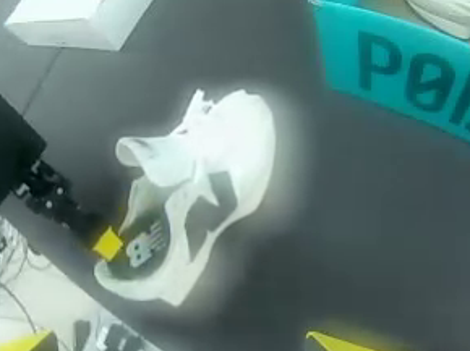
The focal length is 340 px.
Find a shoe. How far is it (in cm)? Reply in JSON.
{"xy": [205, 177], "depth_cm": 36.0}
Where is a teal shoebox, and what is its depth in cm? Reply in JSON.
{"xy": [431, 65], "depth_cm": 24.4}
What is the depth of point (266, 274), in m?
0.392
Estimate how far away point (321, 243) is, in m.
0.371
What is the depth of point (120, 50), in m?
0.591
